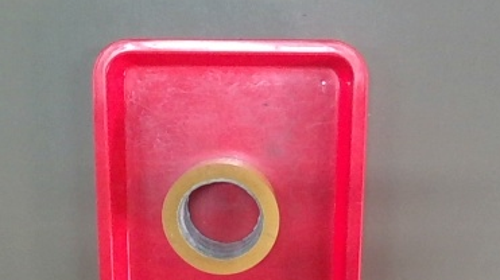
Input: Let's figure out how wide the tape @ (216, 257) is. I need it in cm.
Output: The tape @ (216, 257): about 11.1 centimeters.
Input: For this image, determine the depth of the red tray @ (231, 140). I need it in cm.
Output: About 53.9 centimeters.
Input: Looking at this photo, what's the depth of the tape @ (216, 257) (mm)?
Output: Close to 513 millimeters.
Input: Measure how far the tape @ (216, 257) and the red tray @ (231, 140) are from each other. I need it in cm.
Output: Approximately 12.0 centimeters.
